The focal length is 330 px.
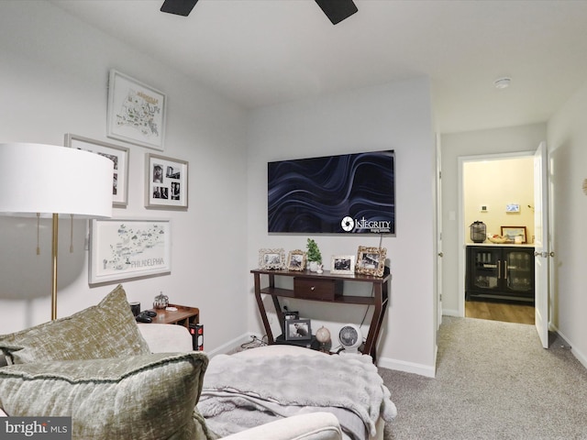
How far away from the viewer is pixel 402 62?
2516 millimetres

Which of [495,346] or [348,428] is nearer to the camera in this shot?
[348,428]

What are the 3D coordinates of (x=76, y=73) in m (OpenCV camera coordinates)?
(-1.29, -0.87, 1.96)

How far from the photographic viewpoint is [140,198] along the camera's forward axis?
236 cm

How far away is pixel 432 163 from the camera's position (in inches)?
109

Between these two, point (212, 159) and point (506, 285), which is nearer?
point (212, 159)

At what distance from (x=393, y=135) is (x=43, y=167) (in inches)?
97.6

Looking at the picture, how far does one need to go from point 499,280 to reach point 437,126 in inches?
116

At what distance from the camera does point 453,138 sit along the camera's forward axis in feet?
14.5

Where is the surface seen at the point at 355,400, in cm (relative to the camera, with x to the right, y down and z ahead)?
(24, 70, 128)

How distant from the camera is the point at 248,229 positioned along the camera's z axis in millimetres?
3494

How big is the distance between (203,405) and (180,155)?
1.98m

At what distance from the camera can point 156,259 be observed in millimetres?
2426

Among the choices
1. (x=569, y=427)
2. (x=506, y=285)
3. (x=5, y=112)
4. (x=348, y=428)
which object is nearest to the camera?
(x=348, y=428)

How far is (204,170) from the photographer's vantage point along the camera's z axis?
2.91 metres

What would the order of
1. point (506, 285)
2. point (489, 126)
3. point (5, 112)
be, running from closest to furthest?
1. point (5, 112)
2. point (489, 126)
3. point (506, 285)

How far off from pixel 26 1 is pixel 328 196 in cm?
237

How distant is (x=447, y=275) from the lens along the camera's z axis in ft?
14.6

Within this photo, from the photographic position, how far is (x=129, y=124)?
7.39ft

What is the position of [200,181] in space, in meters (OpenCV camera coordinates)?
(-0.81, -0.33, 2.88)

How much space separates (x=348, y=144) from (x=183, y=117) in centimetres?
145

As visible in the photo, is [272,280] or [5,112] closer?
[5,112]

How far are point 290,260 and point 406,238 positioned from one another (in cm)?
104
